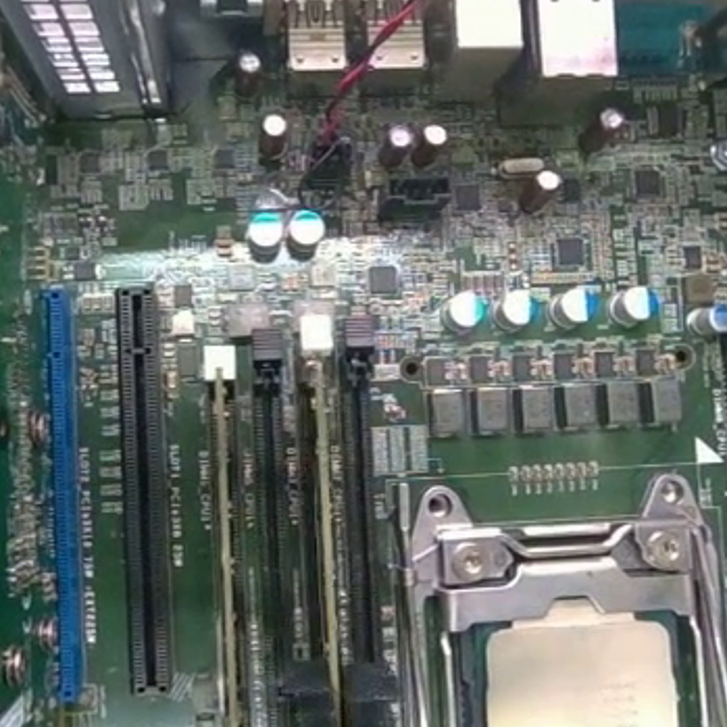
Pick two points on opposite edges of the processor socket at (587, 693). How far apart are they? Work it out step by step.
Real span ≈ 4.4 cm
Edges: (486, 693), (675, 693)
Apparent span = 675 − 486 = 189 px
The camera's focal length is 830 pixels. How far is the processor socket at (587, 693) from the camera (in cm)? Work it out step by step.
Depth = focal length × real span ÷ apparent span = 830 × 4.4 ÷ 189 = 19.3 cm
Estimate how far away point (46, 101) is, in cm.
18.3
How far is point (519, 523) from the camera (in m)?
0.194
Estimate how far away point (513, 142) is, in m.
0.201
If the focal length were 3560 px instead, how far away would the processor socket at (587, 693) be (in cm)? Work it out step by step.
Depth = focal length × real span ÷ apparent span = 3560 × 4.4 ÷ 189 = 82.9 cm
